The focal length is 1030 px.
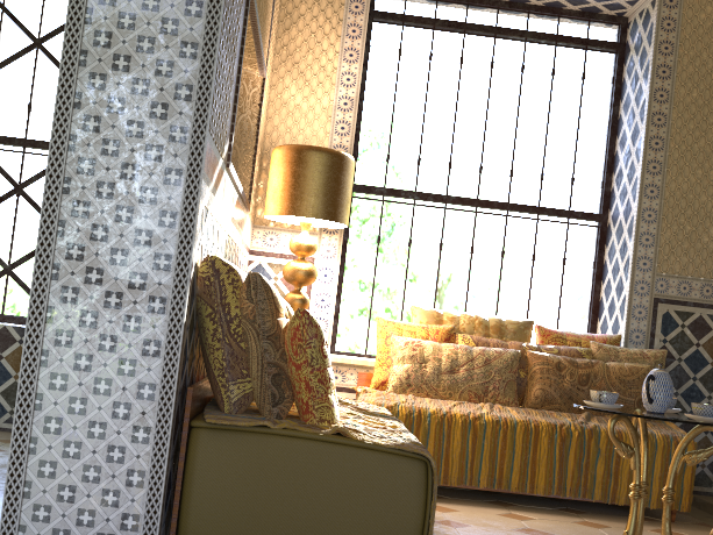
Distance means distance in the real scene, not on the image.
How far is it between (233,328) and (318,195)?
3.43m

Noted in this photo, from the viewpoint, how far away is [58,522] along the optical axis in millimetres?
4640

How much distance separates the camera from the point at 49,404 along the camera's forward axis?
466cm

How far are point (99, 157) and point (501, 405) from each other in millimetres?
5243

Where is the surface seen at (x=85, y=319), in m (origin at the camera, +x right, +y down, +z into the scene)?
(-1.23, 0.24, 4.70)

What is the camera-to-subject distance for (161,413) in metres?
4.67

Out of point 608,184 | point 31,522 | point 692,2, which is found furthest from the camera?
point 608,184

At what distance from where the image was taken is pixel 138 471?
15.3ft

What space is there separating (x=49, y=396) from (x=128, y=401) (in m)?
0.36

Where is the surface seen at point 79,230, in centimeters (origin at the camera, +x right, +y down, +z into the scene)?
(-126, -17, 472)

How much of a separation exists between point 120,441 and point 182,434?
896 mm

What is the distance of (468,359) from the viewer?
904 cm

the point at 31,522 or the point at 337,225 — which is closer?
the point at 31,522

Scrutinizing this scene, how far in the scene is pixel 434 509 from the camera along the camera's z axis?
16.7 ft

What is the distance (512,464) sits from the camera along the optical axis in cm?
841

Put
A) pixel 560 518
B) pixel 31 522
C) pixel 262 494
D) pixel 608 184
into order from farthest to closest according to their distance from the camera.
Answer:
pixel 608 184 → pixel 560 518 → pixel 262 494 → pixel 31 522

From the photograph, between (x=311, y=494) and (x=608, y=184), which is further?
(x=608, y=184)

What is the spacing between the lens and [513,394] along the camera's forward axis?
29.6 ft

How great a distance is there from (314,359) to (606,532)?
3558mm

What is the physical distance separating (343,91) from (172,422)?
575 cm

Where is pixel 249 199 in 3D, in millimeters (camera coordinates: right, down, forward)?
(-898, -570, 8662)

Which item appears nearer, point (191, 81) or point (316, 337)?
point (191, 81)

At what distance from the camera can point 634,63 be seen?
419 inches
